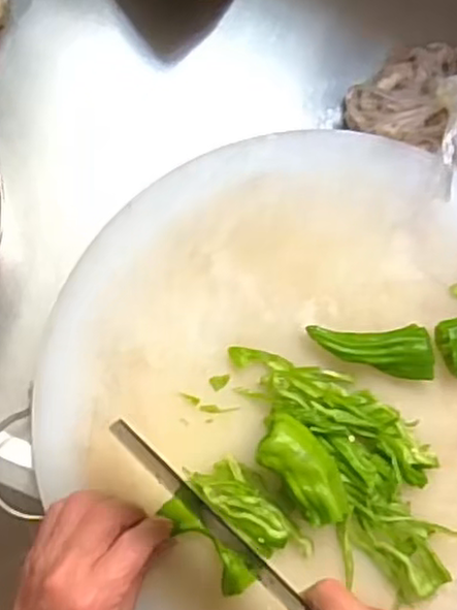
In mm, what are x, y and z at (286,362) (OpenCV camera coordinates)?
(39, 42, 493)

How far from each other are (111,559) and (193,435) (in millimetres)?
111

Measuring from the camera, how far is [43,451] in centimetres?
47.0

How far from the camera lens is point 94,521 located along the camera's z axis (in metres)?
0.412

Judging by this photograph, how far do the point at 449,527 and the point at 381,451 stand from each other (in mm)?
79

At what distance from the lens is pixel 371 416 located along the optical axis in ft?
1.607

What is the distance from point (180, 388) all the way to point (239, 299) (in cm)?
7.6

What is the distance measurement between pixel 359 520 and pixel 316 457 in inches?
2.51

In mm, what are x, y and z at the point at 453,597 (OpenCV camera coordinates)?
(157, 207, 491)

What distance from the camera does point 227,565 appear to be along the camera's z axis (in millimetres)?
461

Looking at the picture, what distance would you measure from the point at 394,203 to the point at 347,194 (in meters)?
0.037

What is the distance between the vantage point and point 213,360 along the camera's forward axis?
49.2 centimetres

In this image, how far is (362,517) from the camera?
0.482 m

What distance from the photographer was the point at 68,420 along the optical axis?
18.61 inches

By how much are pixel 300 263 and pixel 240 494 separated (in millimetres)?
169

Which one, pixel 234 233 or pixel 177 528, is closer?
pixel 177 528

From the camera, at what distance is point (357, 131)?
0.535 metres

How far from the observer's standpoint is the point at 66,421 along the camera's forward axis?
0.473 m

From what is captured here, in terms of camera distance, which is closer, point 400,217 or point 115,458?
point 115,458

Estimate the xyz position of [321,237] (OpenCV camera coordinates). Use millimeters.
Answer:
(66, -46, 519)
